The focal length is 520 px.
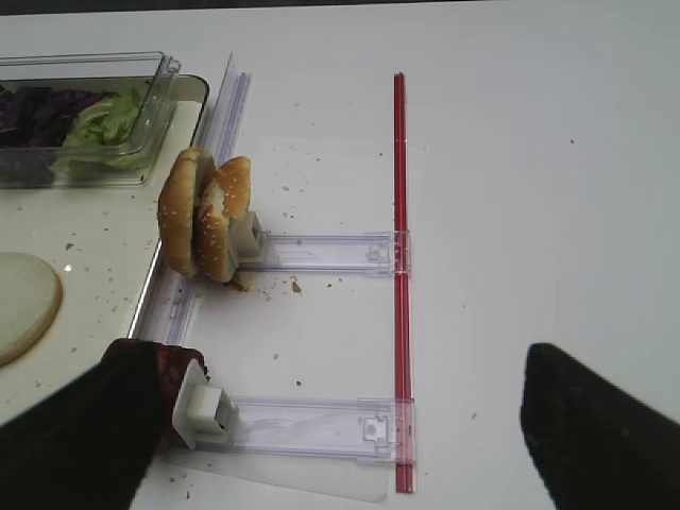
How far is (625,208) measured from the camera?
420 mm

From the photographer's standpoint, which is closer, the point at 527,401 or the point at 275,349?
the point at 527,401

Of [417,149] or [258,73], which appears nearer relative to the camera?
[417,149]

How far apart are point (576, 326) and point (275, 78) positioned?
1.244ft

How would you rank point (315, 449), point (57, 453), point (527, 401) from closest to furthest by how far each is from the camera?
point (57, 453) → point (527, 401) → point (315, 449)

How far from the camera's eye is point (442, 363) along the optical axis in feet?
1.152

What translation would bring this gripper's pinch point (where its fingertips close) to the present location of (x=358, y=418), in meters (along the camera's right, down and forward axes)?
(0.010, 0.081, 0.213)

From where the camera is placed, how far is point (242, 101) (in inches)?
20.90

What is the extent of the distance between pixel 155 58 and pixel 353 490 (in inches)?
17.27

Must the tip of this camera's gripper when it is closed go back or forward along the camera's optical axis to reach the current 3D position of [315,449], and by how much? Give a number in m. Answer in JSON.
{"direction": "forward", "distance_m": 0.203}

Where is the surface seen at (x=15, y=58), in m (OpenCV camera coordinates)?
(-0.343, -0.189, 0.547)

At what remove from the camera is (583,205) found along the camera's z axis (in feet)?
1.393

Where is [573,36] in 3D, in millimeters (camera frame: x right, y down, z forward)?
(248, -218, 564)

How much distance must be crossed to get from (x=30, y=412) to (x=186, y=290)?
318 millimetres

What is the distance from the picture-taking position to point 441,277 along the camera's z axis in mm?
391

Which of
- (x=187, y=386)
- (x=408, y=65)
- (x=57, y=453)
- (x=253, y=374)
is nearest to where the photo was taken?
(x=57, y=453)

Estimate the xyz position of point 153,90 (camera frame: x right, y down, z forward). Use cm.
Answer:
(-17.6, -13.8, 48.5)

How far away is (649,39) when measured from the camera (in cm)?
55.4

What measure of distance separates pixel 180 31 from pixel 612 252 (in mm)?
518

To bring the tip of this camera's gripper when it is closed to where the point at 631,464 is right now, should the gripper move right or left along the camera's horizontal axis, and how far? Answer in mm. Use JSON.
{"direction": "right", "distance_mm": 43}

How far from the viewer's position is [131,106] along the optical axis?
1.616ft

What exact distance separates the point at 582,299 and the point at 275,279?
0.225 meters

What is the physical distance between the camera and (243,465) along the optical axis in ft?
1.049

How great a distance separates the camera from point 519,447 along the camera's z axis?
317 mm

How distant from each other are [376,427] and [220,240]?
0.155 m

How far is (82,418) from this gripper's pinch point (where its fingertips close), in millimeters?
54

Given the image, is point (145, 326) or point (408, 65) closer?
point (145, 326)
